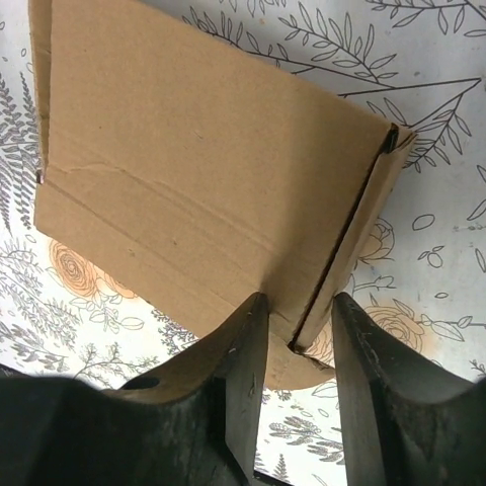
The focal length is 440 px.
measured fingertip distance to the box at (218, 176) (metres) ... 0.049
